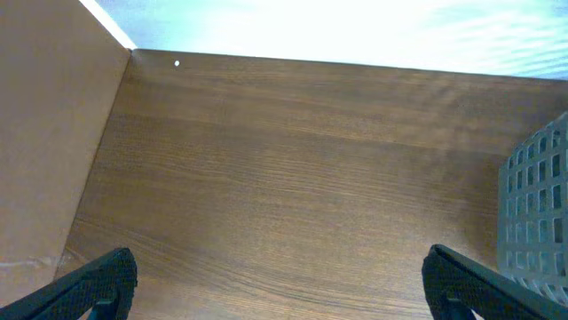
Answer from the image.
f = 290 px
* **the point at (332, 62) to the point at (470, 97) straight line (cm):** 25
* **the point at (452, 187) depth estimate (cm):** 46
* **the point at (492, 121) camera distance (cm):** 48
